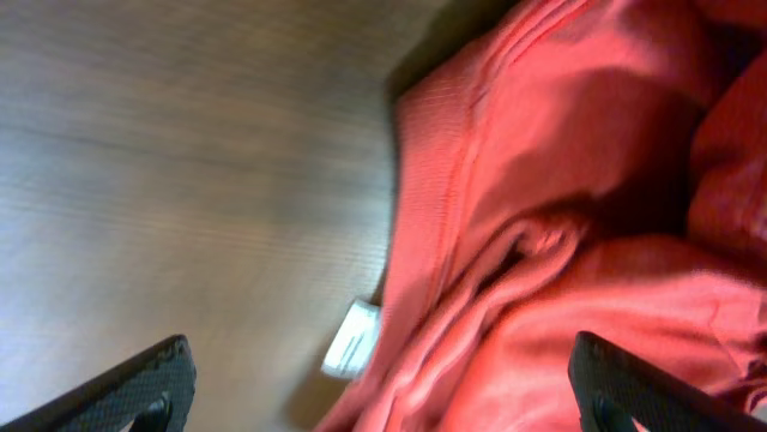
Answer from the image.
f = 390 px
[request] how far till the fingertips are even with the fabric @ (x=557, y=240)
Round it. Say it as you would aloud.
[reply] four centimetres
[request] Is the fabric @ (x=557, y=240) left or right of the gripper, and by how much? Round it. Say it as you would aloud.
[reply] right by six centimetres
